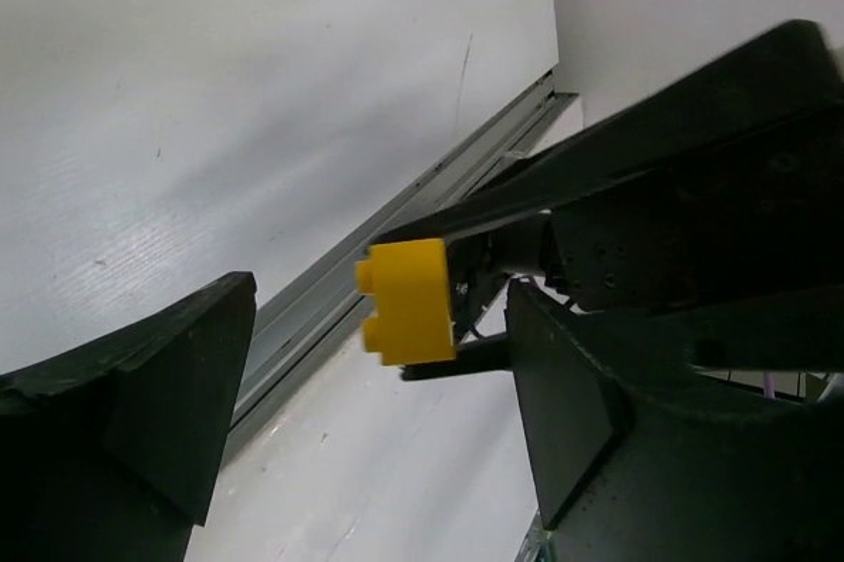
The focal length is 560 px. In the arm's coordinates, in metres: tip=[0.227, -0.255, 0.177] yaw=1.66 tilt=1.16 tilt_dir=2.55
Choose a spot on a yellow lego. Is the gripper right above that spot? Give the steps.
Yellow lego: at (404, 274)
Where the gripper would land: (376, 288)
Offset right in the picture ≈ 0.001 m
Offset up in the picture ≈ 0.005 m
Picture right, in the arm's axes = (cos(yaw), sin(yaw)) = (cos(1.66), sin(1.66)) = (-0.089, 0.996)
Picture up, in the arm's axes = (-sin(yaw), cos(yaw)) = (-0.996, -0.089)
Move = offset right · picture right + offset up · picture up = 0.001 · (-0.089, 0.996) + 0.005 · (-0.996, -0.089) = (-0.005, 0.001) m
Target = tip + move = (0.227, -0.255) + (-0.005, 0.001) = (0.222, -0.254) m
Distance to move = √((-0.005)² + 0.001²) = 0.005 m
Lined up (within 0.02 m)? 0.005 < 0.02, so yes
